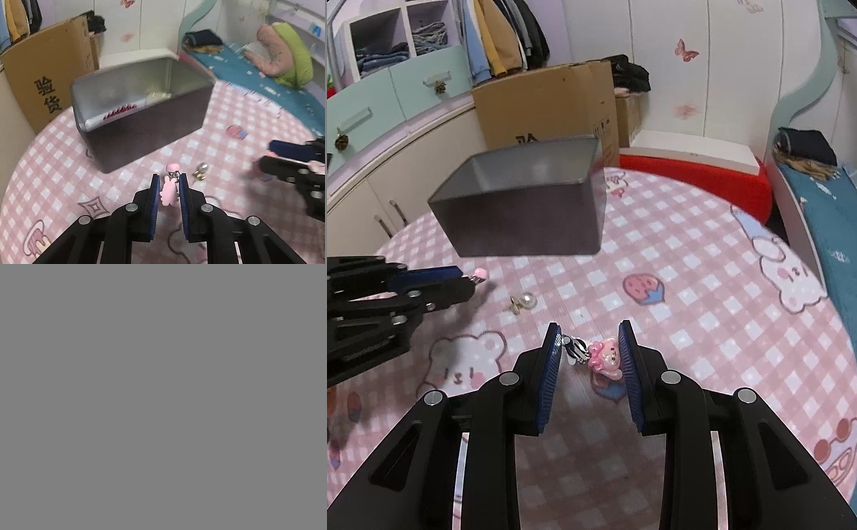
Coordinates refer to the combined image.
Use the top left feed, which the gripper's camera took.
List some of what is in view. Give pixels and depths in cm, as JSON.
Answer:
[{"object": "dark metal box", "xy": [142, 112], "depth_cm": 12.6}, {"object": "pink charm clip", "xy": [169, 192], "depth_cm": 12.2}]

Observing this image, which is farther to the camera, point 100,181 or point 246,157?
point 246,157

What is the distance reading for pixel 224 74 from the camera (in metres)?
0.958

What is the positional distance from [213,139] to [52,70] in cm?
75.2

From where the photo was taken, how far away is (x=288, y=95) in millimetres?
896

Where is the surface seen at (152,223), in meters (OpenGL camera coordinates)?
(-0.006, -0.048, -0.072)

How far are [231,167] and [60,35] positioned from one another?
29.24 inches

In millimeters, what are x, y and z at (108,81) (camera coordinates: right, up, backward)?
(-70, 66, -184)

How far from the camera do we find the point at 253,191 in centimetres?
14.3

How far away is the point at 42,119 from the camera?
27.89 inches

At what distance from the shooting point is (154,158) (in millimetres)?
171

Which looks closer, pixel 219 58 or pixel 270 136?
pixel 270 136

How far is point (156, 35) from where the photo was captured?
4.116 feet

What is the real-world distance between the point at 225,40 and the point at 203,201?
1861 mm

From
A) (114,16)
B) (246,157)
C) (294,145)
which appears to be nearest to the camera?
(294,145)

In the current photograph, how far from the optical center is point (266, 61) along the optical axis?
1.051 metres

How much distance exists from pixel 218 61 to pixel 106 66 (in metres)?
0.890

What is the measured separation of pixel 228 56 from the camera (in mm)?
1232
